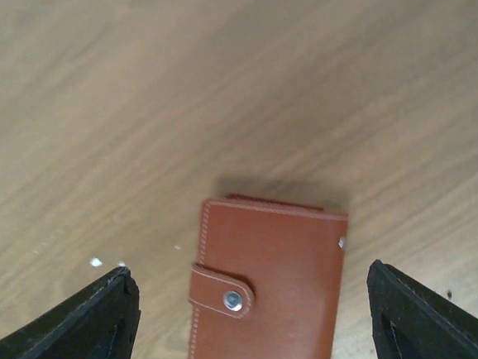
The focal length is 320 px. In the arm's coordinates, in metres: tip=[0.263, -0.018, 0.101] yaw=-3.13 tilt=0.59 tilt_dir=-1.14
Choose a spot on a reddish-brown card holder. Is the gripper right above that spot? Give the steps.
Reddish-brown card holder: at (268, 267)
Where the gripper would land: (292, 246)
Offset right in the picture ~ -0.012 m
Offset up in the picture ~ -0.011 m
Picture right, in the arm's axes = (cos(yaw), sin(yaw)) = (cos(-3.13), sin(-3.13)) = (-1.000, -0.012)
Picture up, in the arm's axes = (-sin(yaw), cos(yaw)) = (0.012, -1.000)
Move = offset right * picture right + offset up * picture up = -0.012 * (-1.000, -0.012) + (-0.011) * (0.012, -1.000) = (0.012, 0.011) m
New position = tip + move = (0.263, -0.018) + (0.012, 0.011) = (0.275, -0.007) m
Length of the move = sqrt(0.012**2 + 0.011**2) = 0.016 m
Lined up (within 0.02 m)? 0.016 < 0.02, so yes
